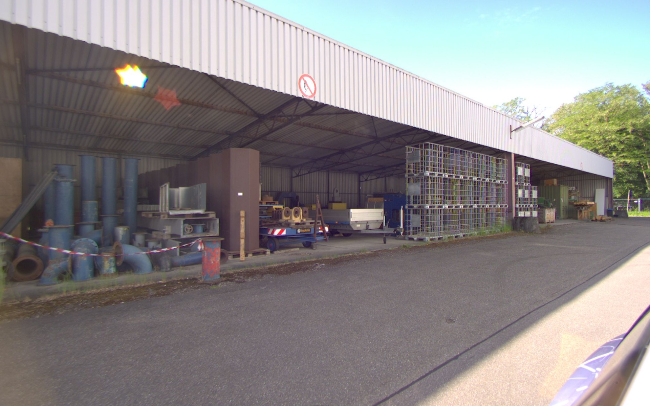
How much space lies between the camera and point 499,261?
813 centimetres

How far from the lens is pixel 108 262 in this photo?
20.2 feet

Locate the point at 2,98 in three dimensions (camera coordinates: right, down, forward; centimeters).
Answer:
(-1051, -320, 1109)

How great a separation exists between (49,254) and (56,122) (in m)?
10.3

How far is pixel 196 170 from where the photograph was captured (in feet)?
33.4

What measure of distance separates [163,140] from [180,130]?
1.86 meters

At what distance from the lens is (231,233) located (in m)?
8.38

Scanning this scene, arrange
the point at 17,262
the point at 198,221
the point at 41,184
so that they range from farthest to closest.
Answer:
the point at 198,221
the point at 41,184
the point at 17,262

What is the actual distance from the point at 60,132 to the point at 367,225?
13.9 m

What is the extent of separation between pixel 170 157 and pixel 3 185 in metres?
9.73

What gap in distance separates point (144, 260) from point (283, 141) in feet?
43.4

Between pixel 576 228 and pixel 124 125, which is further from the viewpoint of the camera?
pixel 576 228

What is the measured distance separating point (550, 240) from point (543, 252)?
3.89 m

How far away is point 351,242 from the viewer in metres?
11.5

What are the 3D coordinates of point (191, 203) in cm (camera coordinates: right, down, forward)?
(-342, 12, 892)

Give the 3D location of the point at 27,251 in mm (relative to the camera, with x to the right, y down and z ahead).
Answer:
(-5831, 1011, 6686)

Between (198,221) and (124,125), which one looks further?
(124,125)

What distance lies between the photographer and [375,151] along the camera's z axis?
75.8ft

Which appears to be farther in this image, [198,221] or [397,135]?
[397,135]

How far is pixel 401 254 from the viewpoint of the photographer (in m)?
9.22

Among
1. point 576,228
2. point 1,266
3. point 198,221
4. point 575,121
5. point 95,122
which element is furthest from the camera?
point 575,121

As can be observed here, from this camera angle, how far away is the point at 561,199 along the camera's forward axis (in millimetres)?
28801

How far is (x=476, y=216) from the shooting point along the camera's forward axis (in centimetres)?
1541
